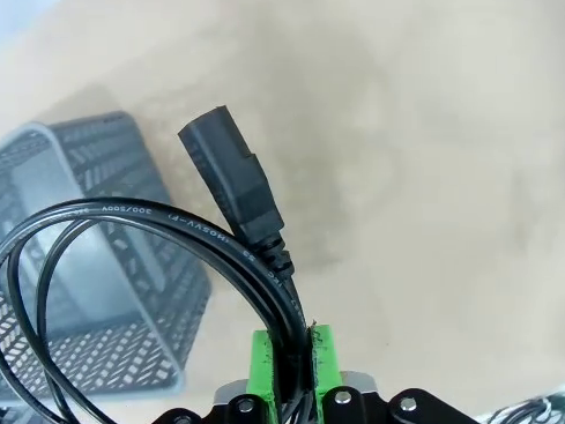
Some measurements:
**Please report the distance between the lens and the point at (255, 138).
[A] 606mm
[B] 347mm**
[B] 347mm

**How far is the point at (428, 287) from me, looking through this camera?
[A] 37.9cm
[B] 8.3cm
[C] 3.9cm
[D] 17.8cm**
[A] 37.9cm

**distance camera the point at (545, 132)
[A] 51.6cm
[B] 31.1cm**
[B] 31.1cm

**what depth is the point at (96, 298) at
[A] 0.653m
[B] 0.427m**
[B] 0.427m

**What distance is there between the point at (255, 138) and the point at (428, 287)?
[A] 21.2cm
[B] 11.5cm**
[A] 21.2cm

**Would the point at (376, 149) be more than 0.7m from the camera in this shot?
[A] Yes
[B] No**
[B] No

